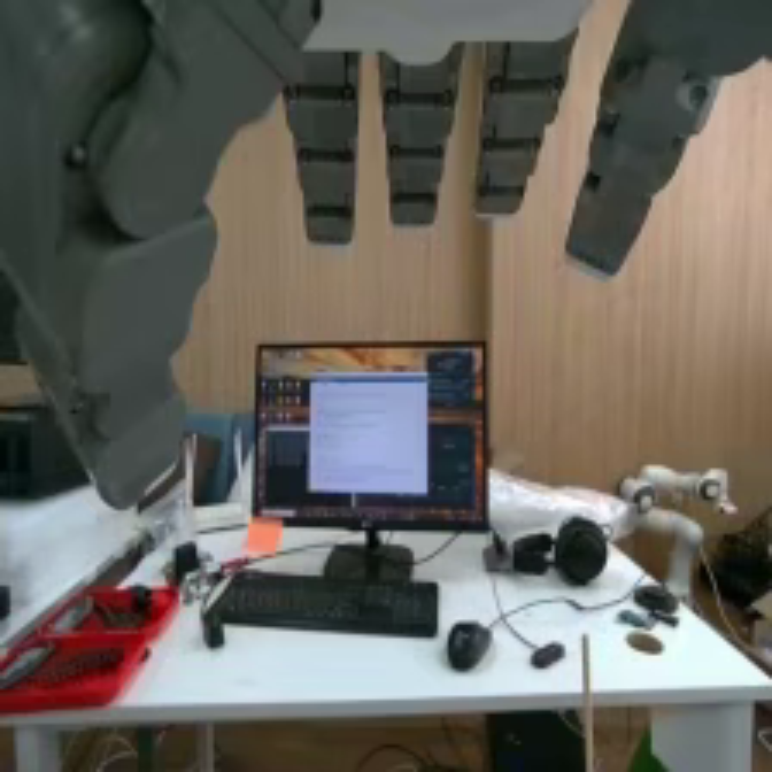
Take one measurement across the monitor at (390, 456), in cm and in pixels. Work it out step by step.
Real size ≈ 52.2 cm
Opposite edges: (255, 459), (483, 455)
Apparent size = sqrt((483 - 255)^2 + (459 - 455)^2) = 228 px
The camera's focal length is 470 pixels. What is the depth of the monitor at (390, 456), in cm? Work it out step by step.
Depth = focal length * real size / apparent size = 470 * 52.2 / 228 = 107.6 cm
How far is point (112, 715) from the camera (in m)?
0.679
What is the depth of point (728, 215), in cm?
271.9
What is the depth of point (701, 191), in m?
2.713
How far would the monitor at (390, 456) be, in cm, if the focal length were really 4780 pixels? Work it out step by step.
Depth = focal length * real size / apparent size = 4780 * 52.2 / 228 = 1094.4 cm
